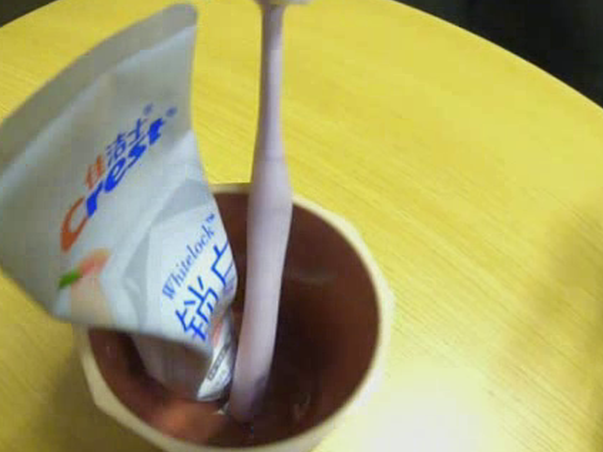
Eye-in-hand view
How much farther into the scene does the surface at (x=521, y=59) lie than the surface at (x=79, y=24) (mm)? 62 millimetres.
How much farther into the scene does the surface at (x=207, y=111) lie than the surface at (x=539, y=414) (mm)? 94 millimetres.
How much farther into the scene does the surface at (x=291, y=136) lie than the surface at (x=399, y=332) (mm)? 71 millimetres.
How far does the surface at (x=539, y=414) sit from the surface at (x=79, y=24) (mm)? 481 millimetres.
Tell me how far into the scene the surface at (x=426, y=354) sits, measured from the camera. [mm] 209 millimetres.
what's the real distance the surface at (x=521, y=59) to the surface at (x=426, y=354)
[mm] 384 millimetres.
